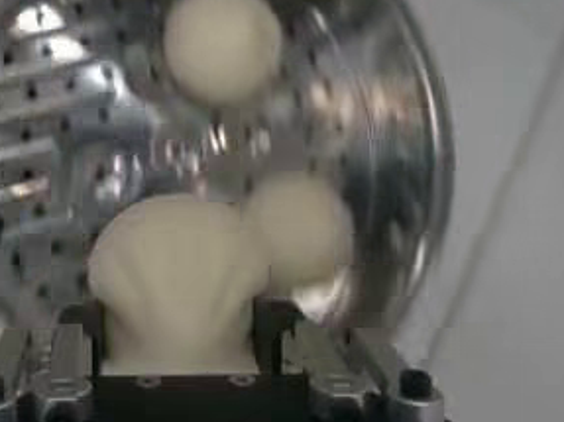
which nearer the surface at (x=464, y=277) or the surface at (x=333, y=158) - the surface at (x=333, y=158)
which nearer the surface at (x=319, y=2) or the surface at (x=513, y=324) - the surface at (x=319, y=2)
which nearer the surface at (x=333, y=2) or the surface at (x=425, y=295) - the surface at (x=333, y=2)
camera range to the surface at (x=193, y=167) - 16.0 inches
